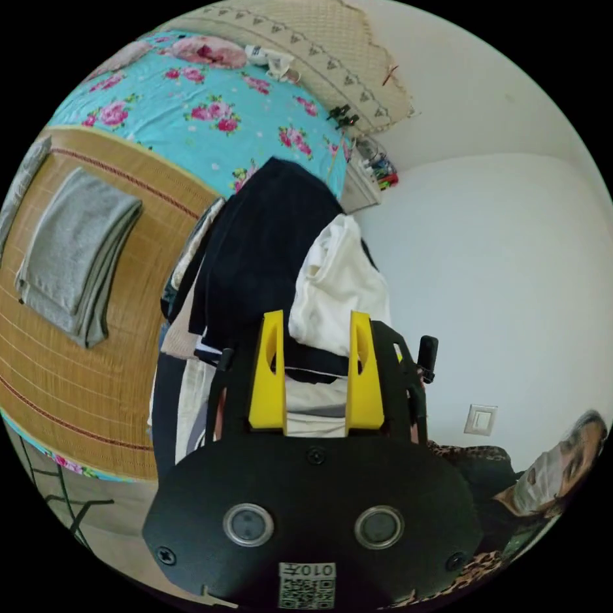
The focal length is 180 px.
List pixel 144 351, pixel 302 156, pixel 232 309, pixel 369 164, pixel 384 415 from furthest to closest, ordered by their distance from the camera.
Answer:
pixel 369 164 > pixel 302 156 > pixel 144 351 > pixel 232 309 > pixel 384 415

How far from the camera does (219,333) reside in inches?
5.28

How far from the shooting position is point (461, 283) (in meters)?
0.807

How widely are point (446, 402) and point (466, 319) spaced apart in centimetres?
44.6

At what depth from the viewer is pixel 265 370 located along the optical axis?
7.9 cm

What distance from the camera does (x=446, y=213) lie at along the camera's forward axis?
0.941m

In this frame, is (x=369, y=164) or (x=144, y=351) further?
(x=369, y=164)

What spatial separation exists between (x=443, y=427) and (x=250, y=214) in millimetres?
1113

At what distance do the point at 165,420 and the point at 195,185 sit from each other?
19.37 inches

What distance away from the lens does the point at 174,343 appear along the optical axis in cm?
18.3

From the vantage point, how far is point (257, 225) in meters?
0.157

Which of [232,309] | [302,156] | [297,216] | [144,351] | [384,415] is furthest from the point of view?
[302,156]

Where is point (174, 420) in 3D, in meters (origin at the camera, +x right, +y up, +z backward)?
(-0.158, -0.133, -0.157)

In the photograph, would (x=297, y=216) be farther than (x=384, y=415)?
Yes

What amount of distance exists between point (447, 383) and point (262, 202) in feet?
3.473

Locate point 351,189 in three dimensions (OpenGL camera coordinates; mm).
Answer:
(371, 969, -1315)

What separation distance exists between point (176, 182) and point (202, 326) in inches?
16.89

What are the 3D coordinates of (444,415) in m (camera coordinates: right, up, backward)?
(0.691, -0.535, -0.659)

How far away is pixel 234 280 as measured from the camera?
14.1 centimetres

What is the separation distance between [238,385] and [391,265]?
1295 millimetres

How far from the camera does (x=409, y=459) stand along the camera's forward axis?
40 mm

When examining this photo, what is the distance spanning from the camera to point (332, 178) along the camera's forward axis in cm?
78.8

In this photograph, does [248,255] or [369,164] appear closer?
[248,255]
